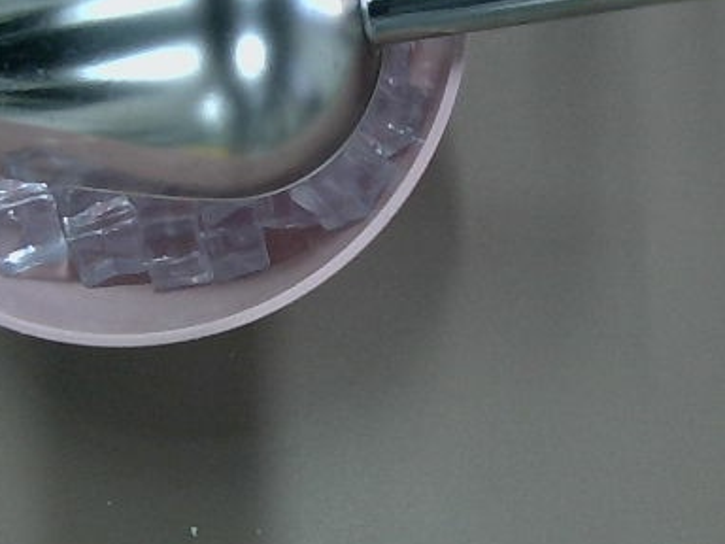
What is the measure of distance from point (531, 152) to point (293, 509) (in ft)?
0.56

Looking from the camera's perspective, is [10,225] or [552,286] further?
[552,286]

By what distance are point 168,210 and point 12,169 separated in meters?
0.05

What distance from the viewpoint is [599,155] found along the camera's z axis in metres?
0.34

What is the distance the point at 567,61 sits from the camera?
13.51 inches

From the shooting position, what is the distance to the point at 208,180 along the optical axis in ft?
0.83

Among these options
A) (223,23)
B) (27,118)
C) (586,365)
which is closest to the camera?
(223,23)

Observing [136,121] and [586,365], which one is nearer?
[136,121]

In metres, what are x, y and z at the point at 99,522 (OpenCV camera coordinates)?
(-0.105, 0.099, 0.348)

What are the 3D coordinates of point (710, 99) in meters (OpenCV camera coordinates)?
(0.136, -0.068, 0.342)

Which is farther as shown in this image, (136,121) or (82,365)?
(82,365)

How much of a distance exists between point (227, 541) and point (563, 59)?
0.760ft

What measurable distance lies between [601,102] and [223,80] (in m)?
0.17

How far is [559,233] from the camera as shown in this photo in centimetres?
34.3

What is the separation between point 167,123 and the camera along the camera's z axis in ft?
0.80

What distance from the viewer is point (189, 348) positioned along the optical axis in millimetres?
347

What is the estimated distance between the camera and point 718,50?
1.121ft

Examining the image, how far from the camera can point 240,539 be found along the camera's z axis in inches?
13.65

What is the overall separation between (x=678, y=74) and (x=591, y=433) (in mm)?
145

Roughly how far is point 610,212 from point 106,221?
19.0 centimetres

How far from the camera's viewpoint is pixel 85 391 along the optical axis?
0.35 metres

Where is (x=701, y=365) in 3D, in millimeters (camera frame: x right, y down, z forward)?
(132, 36, 342)

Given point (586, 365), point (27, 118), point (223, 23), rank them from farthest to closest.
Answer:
1. point (586, 365)
2. point (27, 118)
3. point (223, 23)
